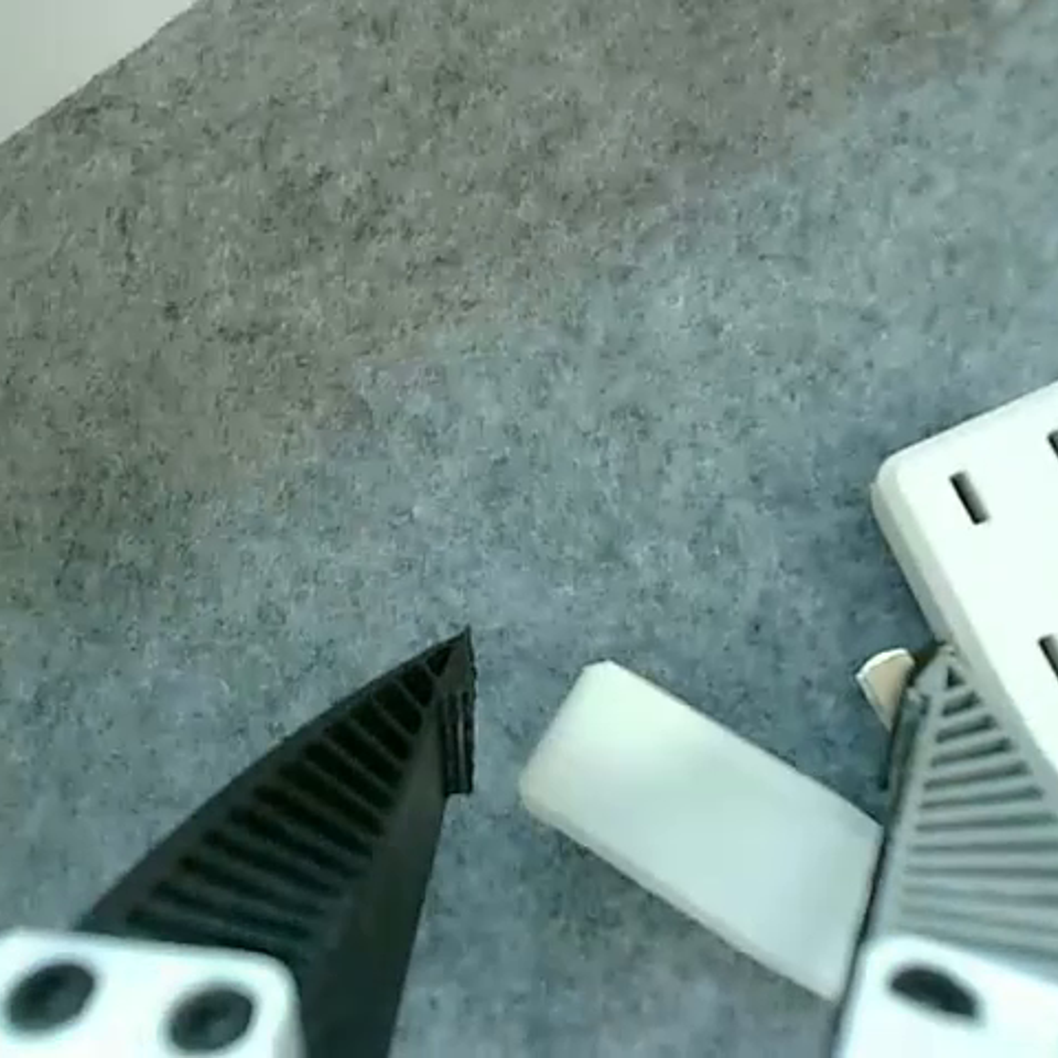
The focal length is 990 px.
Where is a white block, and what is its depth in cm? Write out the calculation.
Position in the image: (702, 812)
Edges: (668, 902), (760, 749)
Size in pixels = sqrt((760 - 668)^2 + (902 - 749)^2) = 179 px
Physical size ≈ 2.0 cm
Distance from the camera = focal length * physical size / size in pixels = 990 * 2.0 / 179 = 11.1 cm
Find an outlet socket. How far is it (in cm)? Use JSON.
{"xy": [1045, 565], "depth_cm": 11.6}
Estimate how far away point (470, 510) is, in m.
0.159
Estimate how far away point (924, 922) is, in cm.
8.1
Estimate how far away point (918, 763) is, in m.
0.100
